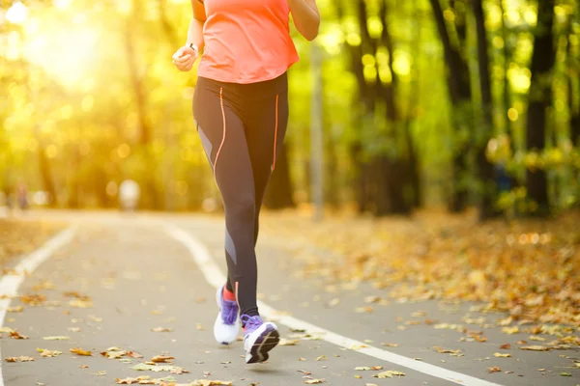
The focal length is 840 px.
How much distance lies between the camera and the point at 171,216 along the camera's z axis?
106 feet

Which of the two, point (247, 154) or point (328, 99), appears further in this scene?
point (328, 99)

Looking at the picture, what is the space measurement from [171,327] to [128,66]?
118ft

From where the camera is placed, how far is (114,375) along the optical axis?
4.20m

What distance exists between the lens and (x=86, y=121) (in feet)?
164

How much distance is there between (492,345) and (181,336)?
198cm

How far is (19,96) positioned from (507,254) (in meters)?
11.0

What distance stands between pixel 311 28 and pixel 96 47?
3408 centimetres

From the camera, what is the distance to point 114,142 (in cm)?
5384

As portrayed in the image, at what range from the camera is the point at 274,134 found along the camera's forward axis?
4.66m

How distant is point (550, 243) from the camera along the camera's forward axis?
1286 cm

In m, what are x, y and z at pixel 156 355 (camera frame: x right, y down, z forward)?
(-0.76, 0.92, 4.78)

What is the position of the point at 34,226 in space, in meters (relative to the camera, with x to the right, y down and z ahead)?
(-6.43, 0.84, 21.17)

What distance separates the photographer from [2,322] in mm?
5711

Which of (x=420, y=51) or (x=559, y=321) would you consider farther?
(x=420, y=51)

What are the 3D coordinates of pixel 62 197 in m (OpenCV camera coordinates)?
(-20.93, 0.40, 77.38)

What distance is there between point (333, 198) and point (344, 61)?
16151 mm

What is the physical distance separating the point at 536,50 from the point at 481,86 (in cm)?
132

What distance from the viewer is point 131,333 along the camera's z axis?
5543 millimetres

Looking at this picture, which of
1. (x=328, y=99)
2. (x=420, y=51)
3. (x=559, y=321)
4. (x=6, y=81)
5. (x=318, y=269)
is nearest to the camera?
(x=559, y=321)

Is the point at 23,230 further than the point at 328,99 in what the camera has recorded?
No

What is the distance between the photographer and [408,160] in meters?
32.6

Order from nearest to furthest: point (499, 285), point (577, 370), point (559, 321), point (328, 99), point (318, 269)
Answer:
point (577, 370), point (559, 321), point (499, 285), point (318, 269), point (328, 99)
